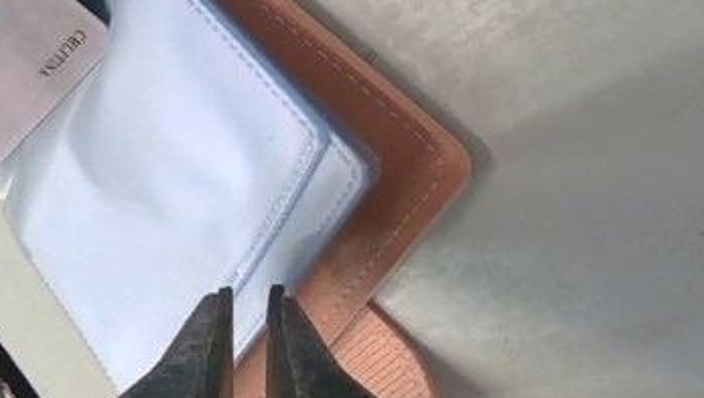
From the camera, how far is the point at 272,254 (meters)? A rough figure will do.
0.15 meters
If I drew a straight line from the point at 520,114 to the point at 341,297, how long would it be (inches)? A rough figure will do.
2 inches
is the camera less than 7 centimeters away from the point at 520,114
no
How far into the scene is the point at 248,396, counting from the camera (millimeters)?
175 millimeters
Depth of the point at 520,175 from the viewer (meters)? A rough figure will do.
0.13 meters
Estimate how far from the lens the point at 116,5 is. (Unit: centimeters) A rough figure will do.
15 centimeters
